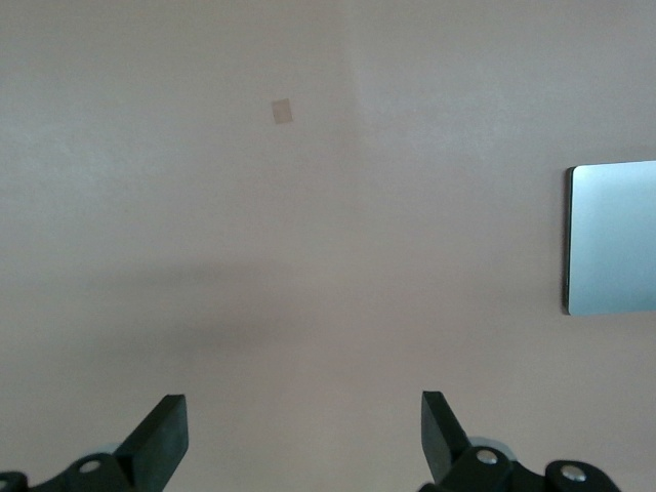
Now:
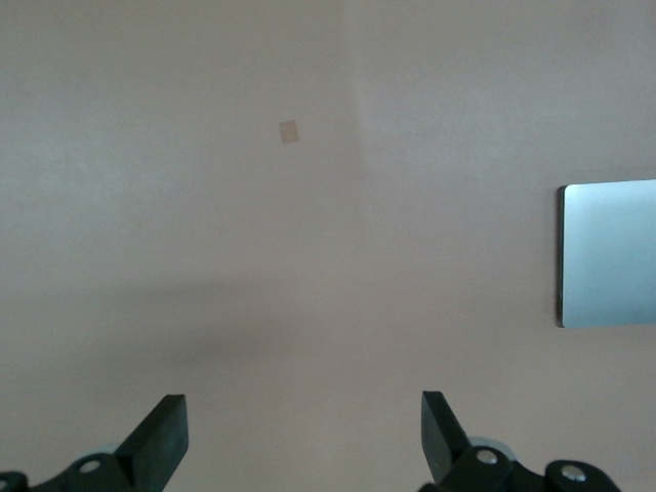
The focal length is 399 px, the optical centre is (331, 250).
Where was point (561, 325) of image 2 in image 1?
[567, 312]
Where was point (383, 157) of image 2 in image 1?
[382, 137]
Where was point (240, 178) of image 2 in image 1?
[231, 161]
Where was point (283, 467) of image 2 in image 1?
[280, 459]
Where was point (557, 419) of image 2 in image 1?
[561, 408]
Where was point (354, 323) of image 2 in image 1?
[352, 312]
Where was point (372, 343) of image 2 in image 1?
[371, 333]
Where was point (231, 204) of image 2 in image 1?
[222, 189]
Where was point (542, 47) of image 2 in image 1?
[552, 17]
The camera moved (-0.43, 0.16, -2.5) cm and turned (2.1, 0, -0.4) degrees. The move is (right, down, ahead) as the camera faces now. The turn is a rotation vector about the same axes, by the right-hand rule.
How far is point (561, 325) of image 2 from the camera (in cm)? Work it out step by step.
Match in image 1: (567, 312)
Lens distortion: small
With the camera's turn undone = (567, 312) rotated by (-2.1, 0, 0.4) degrees = (568, 329)
Shift in x = 568 − 561 = 7 px, too small to triangulate
Depth by eye ≈ 58.8 cm
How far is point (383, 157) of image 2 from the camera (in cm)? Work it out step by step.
Match in image 1: (382, 137)
Lens distortion: small
With the camera's turn undone = (382, 137) rotated by (-2.1, 0, 0.4) degrees = (382, 153)
Shift in y = 153 − 157 = -4 px, too small to triangulate
Depth by eye ≈ 55.6 cm
